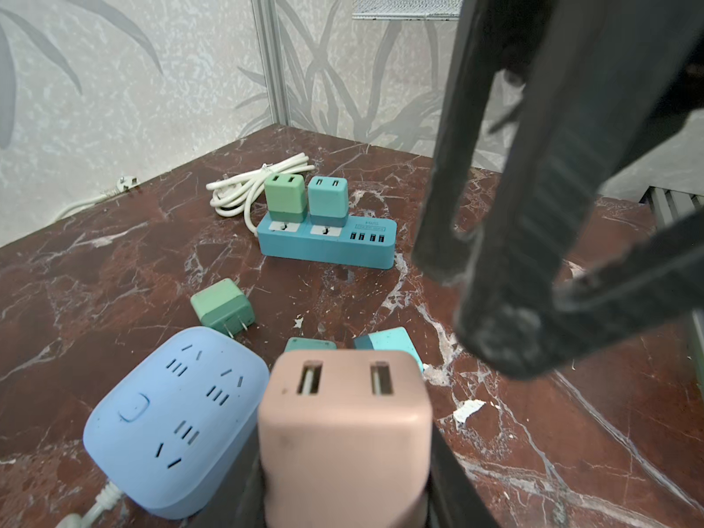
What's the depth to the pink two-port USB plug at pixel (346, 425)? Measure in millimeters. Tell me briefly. Around 64 mm.
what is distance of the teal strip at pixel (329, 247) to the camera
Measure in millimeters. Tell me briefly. The depth is 328 mm.
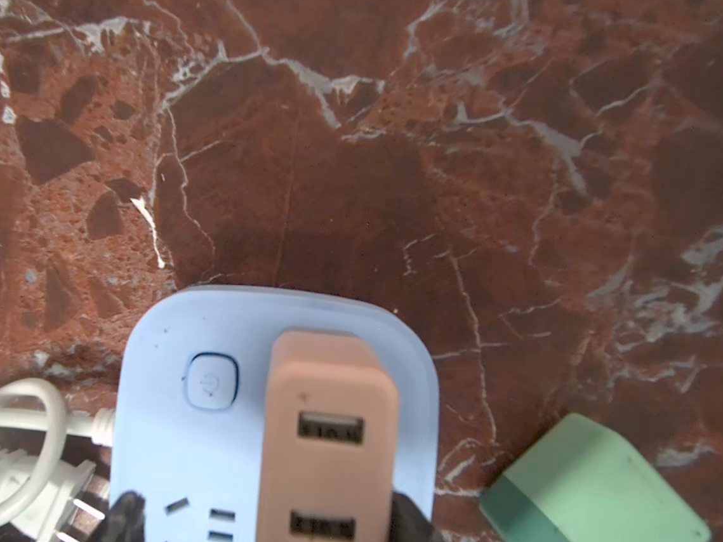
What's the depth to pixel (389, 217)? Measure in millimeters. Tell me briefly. Around 163 mm.
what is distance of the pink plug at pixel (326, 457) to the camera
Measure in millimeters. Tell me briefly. The depth is 83 mm.
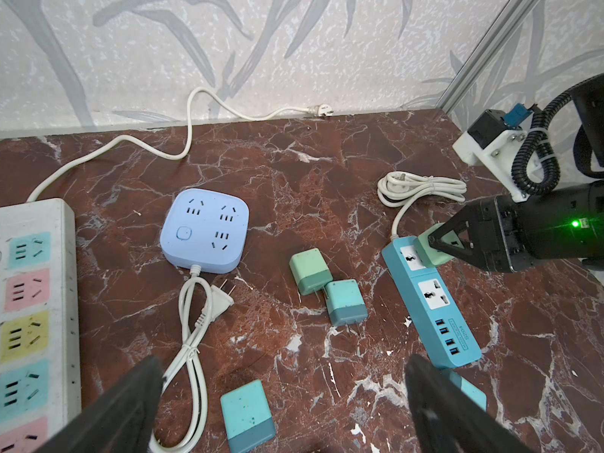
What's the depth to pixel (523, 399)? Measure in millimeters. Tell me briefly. Around 338 mm.
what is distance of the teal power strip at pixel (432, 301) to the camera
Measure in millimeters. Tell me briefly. The depth is 340 mm.
